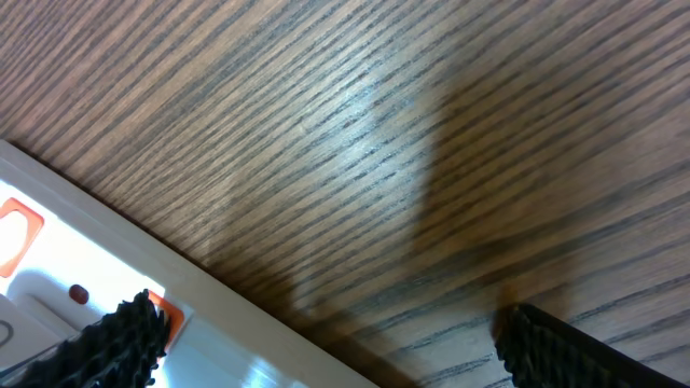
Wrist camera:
end effector centering move for the socket at (97,274) - 7 centimeters to the left, then 1 centimeter up
